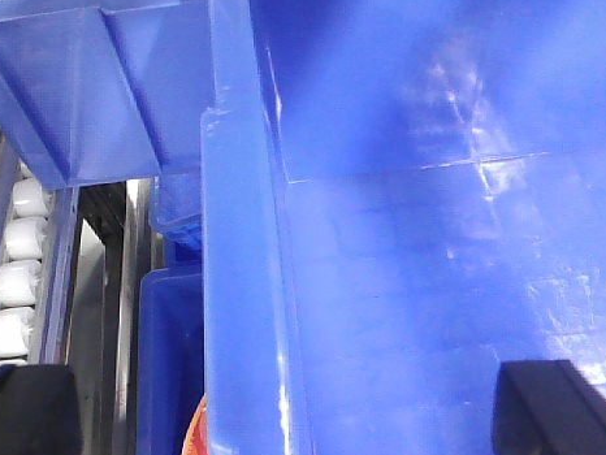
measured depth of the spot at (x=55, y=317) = 17.7 inches
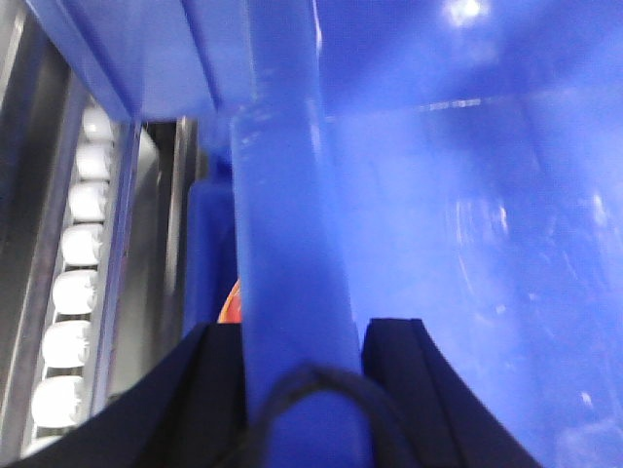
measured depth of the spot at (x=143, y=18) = 11.3 inches
